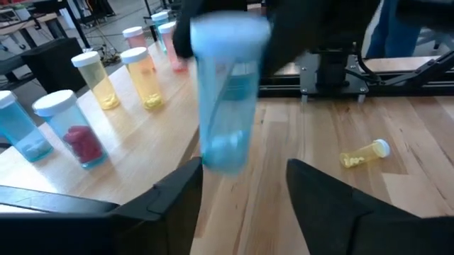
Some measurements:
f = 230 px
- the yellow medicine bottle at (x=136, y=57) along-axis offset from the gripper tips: 13.1 cm
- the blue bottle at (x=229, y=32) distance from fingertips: 6.1 cm
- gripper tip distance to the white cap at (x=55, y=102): 14.3 cm
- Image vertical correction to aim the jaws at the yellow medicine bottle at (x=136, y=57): up
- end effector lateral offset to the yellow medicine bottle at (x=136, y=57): 9.8 cm left
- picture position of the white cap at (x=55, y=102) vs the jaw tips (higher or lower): higher
